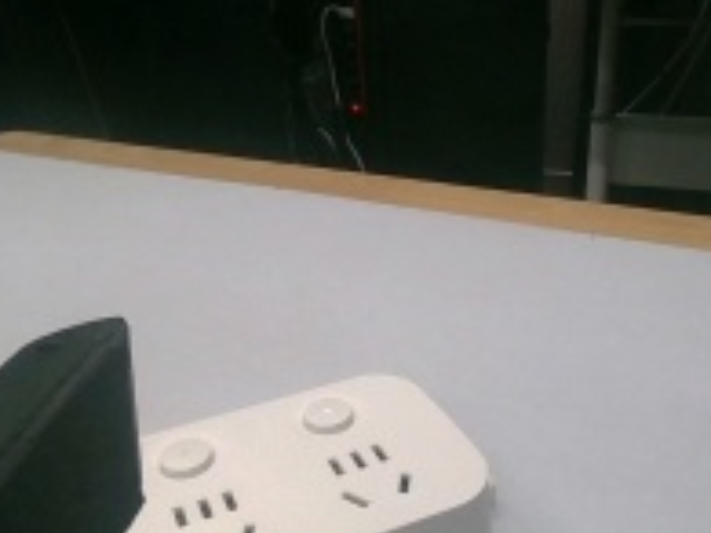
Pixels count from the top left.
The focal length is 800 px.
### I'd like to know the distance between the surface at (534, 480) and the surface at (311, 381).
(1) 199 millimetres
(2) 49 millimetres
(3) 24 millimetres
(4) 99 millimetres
4

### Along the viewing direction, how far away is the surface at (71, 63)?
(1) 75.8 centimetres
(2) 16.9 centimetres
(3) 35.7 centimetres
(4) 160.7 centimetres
4

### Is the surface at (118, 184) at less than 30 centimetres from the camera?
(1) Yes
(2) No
2

